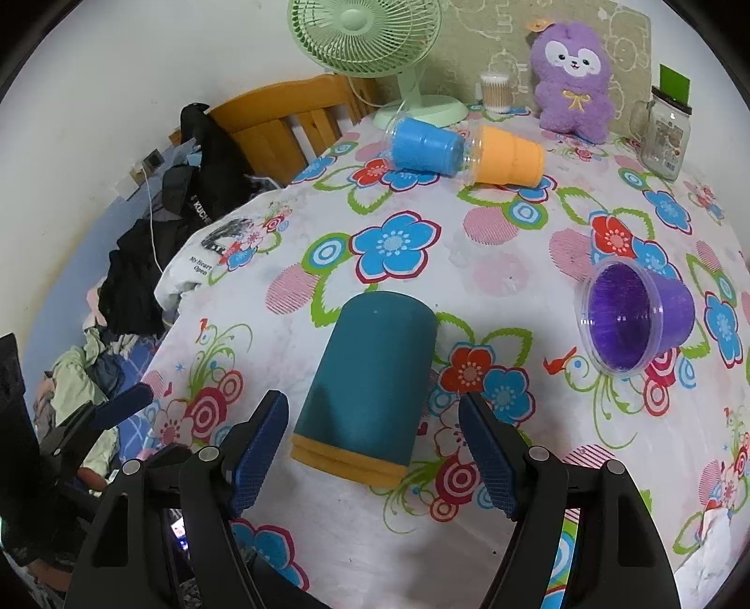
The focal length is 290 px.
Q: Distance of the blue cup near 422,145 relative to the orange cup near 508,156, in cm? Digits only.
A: 9.7
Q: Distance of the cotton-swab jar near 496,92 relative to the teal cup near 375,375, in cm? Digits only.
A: 52.5
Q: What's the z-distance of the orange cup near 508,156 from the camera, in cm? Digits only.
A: 22.7
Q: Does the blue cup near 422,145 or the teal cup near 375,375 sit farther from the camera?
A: blue cup
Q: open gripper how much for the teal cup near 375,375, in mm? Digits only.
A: 62
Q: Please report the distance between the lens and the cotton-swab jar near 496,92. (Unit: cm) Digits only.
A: 35.4
